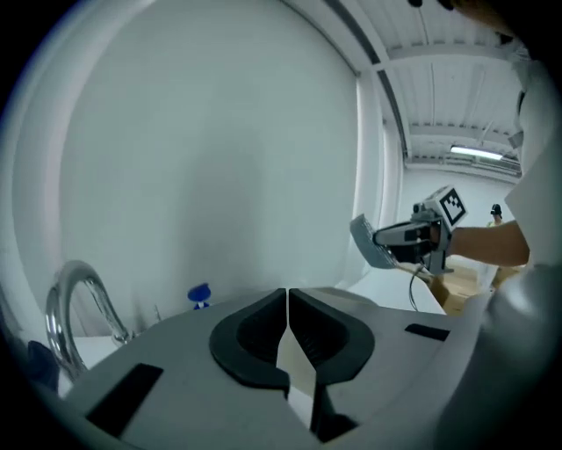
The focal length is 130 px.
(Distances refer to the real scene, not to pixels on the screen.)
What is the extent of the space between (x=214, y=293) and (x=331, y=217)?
722 millimetres

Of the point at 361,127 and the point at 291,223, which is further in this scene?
the point at 361,127

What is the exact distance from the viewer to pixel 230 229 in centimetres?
40.1

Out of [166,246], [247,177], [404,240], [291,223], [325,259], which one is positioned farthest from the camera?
[325,259]

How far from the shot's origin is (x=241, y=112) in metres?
0.340

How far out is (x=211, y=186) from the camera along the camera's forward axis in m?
0.340

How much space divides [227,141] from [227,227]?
26.3cm

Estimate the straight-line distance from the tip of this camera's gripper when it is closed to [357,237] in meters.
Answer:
0.202

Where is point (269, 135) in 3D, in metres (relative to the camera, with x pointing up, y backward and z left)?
(0.318, -0.423, 0.052)

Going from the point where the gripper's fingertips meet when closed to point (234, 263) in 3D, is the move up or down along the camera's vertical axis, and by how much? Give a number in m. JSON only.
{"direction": "down", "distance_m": 0.078}

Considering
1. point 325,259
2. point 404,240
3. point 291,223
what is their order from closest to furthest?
1. point 404,240
2. point 291,223
3. point 325,259

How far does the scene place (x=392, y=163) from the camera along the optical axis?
149.5 centimetres

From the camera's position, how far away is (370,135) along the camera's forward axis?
35.15 inches

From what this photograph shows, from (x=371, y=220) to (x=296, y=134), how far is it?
0.921 metres

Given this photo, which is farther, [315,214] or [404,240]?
[315,214]

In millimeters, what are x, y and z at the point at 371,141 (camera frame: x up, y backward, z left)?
(703, -902, -741)

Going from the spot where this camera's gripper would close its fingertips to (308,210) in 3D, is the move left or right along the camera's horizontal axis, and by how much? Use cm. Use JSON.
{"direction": "right", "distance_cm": 11.2}

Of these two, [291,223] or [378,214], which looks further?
[378,214]

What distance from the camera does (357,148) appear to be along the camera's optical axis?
0.953m

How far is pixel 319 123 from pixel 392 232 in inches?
26.03

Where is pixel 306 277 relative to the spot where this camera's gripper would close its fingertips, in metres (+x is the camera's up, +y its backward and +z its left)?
(-0.248, -0.610, -0.123)

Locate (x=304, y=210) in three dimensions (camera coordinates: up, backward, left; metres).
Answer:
(0.065, -0.610, -0.095)

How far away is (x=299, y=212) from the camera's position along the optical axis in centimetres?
59.1

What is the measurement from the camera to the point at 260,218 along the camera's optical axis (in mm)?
467

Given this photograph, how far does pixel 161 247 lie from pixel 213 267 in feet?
0.541

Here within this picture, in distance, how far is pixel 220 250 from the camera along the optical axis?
0.389 m

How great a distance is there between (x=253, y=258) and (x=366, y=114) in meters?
1.450
